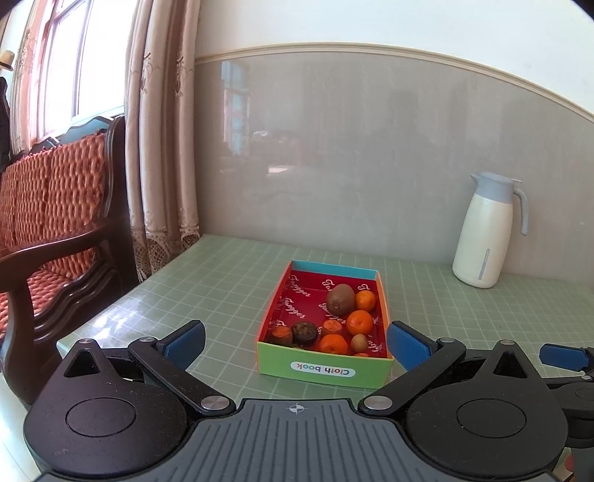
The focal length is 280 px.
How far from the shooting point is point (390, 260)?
659mm

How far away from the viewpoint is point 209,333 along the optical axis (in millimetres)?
389

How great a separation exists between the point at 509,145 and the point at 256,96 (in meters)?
0.668

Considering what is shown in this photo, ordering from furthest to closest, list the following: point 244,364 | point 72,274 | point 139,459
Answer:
point 72,274
point 244,364
point 139,459

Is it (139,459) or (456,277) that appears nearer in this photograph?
(139,459)

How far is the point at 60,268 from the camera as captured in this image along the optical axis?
77.2cm

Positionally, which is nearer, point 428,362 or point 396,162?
point 428,362

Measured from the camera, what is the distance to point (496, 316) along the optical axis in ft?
1.439

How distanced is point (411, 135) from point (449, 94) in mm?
155

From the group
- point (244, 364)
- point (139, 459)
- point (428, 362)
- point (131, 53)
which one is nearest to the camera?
point (139, 459)

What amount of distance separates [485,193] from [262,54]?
2.106ft

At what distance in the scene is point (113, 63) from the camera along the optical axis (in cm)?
76.6

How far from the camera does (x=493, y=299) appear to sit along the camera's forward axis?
0.494 metres

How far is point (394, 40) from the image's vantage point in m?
0.494

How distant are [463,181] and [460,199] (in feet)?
0.153

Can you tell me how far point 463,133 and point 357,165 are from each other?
0.939 feet

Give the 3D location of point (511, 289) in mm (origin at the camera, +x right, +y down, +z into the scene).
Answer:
(528, 82, 528)

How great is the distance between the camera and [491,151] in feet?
1.729

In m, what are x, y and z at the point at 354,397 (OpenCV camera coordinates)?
(0.068, 0.168, 0.295)

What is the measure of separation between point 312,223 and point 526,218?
0.545 metres

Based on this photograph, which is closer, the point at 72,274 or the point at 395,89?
the point at 395,89

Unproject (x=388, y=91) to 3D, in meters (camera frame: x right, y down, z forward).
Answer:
(0.218, -0.393, 0.550)

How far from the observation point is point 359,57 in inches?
21.03
